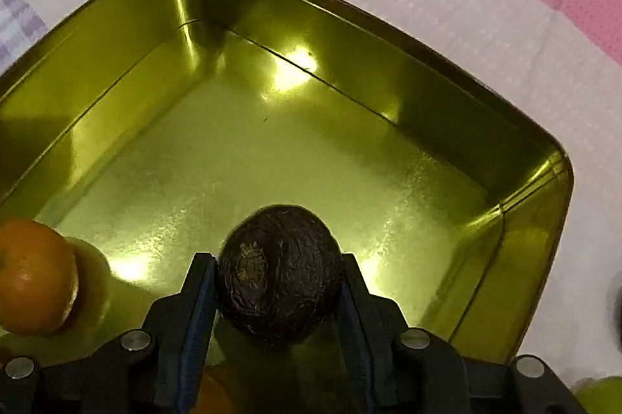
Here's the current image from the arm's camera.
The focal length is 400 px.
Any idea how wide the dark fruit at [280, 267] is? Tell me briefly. From the image, the width of the dark fruit at [280, 267] is estimated at 1.5in.
